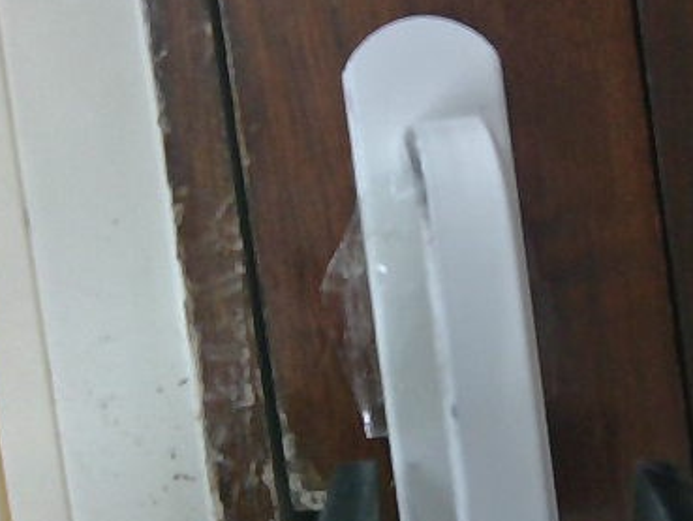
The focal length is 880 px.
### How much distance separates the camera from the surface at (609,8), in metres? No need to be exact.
0.17 m

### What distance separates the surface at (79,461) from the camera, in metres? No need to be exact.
0.17 m

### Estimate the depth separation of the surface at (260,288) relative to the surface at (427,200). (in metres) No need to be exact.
0.03 m

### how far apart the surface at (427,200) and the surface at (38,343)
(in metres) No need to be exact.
0.09 m

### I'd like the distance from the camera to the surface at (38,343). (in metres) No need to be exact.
0.17 m

